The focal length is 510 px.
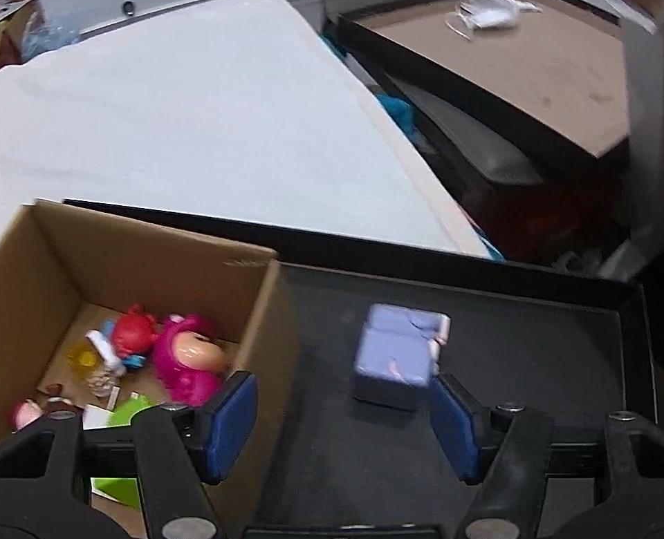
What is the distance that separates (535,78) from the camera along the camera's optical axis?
1.767 feet

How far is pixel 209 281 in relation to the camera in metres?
0.253

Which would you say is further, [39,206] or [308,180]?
[308,180]

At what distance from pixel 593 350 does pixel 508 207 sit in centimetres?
19.4

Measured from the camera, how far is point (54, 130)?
446 mm

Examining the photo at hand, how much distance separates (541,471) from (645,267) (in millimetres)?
630

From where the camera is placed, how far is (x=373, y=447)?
27.6 centimetres

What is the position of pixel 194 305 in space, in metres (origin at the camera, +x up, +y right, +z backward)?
(-0.019, -0.074, -0.273)

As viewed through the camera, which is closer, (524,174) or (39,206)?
(39,206)

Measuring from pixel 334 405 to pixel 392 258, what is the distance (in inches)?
3.86

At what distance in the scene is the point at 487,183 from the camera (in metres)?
0.445

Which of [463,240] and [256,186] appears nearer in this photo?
[463,240]

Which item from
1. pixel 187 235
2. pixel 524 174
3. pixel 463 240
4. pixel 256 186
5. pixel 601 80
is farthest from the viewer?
pixel 601 80

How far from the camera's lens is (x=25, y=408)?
24.9 cm

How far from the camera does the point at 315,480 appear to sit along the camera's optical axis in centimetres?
26.5

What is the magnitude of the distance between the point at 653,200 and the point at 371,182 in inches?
10.55

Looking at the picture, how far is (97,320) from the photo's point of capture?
0.306 meters

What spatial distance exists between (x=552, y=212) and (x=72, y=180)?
1.786ft

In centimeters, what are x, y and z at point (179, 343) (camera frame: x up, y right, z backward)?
(-4.0, -8.1, -26.4)

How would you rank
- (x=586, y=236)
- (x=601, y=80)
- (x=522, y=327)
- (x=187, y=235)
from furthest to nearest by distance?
(x=586, y=236) → (x=601, y=80) → (x=522, y=327) → (x=187, y=235)

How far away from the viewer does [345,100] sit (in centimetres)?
45.9

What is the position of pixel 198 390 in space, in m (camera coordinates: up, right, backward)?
(-0.063, -0.070, -0.259)

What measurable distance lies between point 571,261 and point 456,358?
0.463 meters
